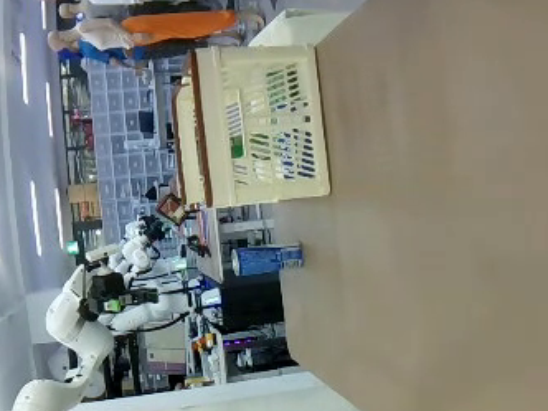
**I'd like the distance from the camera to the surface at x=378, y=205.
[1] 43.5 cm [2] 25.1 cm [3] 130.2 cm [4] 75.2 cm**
[4]

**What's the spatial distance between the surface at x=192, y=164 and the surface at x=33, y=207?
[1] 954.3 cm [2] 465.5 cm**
[2]

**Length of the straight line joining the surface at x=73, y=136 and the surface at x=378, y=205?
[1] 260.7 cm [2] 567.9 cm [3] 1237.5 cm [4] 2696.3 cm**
[2]

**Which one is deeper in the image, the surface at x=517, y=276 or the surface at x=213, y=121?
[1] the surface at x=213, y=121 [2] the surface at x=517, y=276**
[1]

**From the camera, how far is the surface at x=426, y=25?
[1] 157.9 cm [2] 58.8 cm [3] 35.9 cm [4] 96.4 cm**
[2]

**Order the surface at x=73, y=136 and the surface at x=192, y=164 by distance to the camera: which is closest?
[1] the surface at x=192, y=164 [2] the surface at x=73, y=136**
[1]

